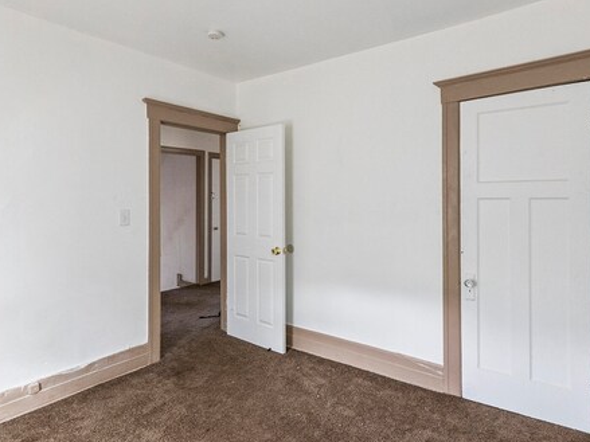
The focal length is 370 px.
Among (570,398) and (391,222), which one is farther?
(391,222)

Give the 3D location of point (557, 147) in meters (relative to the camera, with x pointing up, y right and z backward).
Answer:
(0.44, 1.54, -2.09)

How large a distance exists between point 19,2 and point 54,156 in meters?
0.94

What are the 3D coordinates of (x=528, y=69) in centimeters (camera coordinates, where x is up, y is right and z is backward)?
(92, 142, -214)

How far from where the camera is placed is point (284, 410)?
2.42 m

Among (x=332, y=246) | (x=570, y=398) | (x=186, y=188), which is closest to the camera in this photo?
(x=570, y=398)

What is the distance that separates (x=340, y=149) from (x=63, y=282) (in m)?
2.24

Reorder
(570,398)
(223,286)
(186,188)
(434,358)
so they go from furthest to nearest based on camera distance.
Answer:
(186,188), (223,286), (434,358), (570,398)

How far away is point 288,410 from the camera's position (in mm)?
2420

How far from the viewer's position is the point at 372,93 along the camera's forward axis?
9.21ft

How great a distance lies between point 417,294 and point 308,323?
1.06 metres

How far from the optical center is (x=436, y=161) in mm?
2522

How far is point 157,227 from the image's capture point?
3066 millimetres

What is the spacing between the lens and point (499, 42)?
7.40ft

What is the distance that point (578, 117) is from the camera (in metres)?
2.02

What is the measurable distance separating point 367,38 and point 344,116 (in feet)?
2.00

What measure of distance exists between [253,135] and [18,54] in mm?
1759

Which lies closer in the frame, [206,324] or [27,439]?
[27,439]

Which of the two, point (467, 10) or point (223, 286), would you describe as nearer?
point (467, 10)

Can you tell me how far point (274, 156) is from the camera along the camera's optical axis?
3242mm

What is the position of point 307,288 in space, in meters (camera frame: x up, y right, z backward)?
(-0.59, 0.11, -3.31)

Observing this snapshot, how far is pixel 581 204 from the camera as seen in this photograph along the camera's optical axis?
204 cm

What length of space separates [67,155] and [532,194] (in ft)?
9.99
